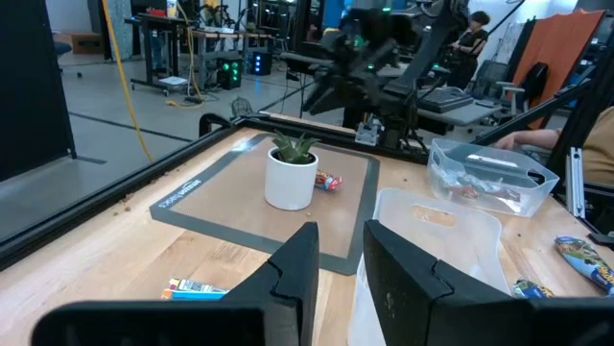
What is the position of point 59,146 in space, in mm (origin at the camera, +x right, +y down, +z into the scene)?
(-1757, -209, 2154)

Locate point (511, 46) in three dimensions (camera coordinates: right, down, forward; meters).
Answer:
(2.437, -1.562, 3.706)

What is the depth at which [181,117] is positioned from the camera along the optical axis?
3.31 metres

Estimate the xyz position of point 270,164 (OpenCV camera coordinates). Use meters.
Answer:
(-0.057, -0.017, 0.450)

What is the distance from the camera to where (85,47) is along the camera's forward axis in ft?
15.95

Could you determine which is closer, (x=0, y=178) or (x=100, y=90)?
(x=0, y=178)

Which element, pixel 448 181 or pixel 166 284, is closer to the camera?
pixel 166 284

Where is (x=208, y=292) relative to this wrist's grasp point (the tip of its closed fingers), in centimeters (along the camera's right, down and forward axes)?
(-10.3, 8.7, 17.4)

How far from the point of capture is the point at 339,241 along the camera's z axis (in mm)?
411

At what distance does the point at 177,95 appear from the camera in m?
3.89

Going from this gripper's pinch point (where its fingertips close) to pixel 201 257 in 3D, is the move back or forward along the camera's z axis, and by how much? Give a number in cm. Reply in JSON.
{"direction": "forward", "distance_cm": 23.9}

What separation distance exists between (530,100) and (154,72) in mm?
4291

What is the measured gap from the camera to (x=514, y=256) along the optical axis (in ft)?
1.44

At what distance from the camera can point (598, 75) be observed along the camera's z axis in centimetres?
58.5

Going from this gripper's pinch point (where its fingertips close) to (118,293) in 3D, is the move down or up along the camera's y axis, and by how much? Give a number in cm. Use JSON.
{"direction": "down", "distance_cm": 9.1}

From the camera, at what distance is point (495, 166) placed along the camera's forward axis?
657 millimetres

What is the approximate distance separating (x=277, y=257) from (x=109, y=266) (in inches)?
12.51

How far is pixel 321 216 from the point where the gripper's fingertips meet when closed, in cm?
35.5

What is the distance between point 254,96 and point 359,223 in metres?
3.87

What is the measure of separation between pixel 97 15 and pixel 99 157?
13.353ft

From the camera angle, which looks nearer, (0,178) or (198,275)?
(198,275)

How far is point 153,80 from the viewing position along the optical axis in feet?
12.16

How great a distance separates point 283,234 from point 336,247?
70 millimetres

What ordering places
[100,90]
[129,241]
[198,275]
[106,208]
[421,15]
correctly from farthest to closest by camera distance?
[100,90] → [421,15] → [106,208] → [129,241] → [198,275]

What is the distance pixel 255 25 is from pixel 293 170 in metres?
4.57

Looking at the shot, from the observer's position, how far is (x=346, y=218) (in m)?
0.47

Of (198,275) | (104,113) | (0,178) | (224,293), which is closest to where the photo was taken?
(224,293)
